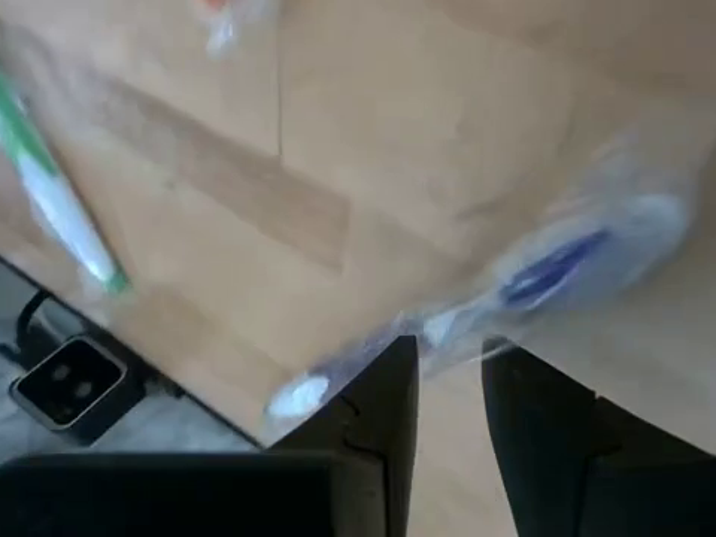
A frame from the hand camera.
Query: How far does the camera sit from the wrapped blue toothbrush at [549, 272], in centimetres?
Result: 9.1 centimetres
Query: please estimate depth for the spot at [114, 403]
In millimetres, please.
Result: 266 millimetres
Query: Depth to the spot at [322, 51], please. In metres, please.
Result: 0.096 metres
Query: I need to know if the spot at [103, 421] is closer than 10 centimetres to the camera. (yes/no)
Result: No
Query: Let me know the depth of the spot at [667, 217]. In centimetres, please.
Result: 7.2 centimetres
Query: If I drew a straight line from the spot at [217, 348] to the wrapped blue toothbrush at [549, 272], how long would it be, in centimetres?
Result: 17.7 centimetres
